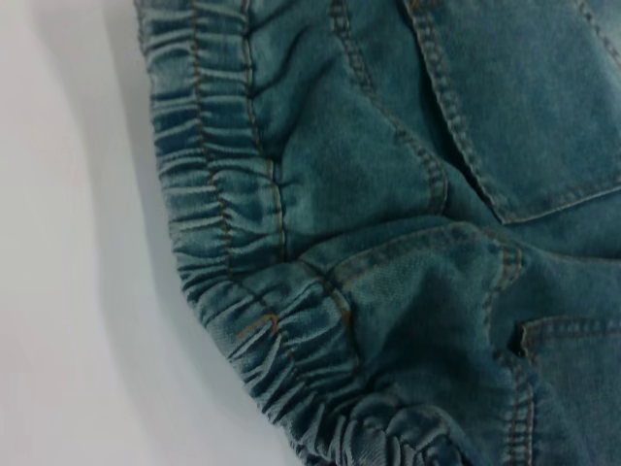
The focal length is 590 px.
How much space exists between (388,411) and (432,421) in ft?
0.051

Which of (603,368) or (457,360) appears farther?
(603,368)

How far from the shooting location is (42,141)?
20.6 centimetres

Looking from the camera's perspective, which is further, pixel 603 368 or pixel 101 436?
pixel 603 368

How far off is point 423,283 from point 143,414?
0.112 meters

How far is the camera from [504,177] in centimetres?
27.4

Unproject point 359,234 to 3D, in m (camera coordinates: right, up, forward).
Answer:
(0.022, 0.001, 0.228)

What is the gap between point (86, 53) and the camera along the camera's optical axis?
0.217 metres

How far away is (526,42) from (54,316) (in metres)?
0.249

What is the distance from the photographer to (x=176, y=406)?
20.7 centimetres

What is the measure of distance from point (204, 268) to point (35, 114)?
7.9 centimetres

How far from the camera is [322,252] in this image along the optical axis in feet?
0.732

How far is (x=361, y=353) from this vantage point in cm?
22.1

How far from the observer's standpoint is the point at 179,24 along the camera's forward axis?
21.5cm

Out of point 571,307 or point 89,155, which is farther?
point 571,307

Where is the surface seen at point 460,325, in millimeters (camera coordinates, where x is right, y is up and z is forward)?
(61, -35, 229)

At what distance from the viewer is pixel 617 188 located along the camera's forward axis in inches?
11.74

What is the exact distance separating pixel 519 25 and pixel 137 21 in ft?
0.607

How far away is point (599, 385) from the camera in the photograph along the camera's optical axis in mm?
271

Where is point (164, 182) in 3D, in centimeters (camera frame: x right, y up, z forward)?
(-5.0, 2.0, 21.5)

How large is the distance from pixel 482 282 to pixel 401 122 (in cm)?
7.5
